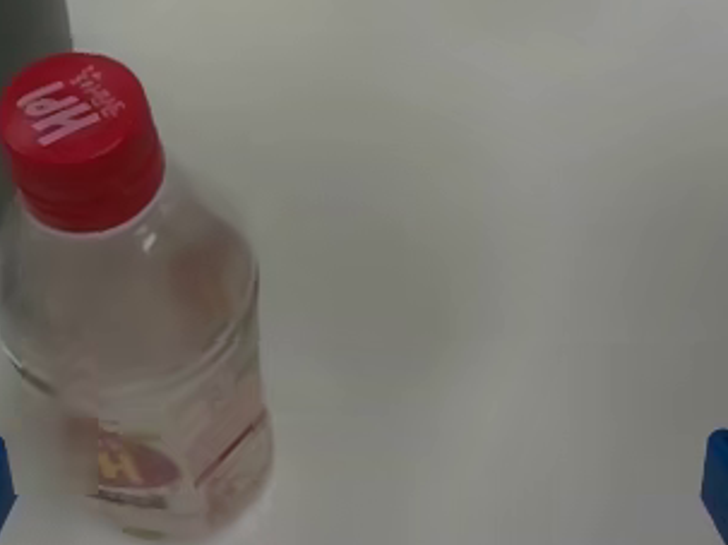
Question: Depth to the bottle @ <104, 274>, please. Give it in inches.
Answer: Estimated at 8.1 in.

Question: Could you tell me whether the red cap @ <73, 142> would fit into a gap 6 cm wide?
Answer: Yes.

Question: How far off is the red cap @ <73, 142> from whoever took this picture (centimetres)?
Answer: Somewhere near 18.2 cm.

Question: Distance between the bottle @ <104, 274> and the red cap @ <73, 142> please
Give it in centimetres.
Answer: Looks like 3.7 cm.

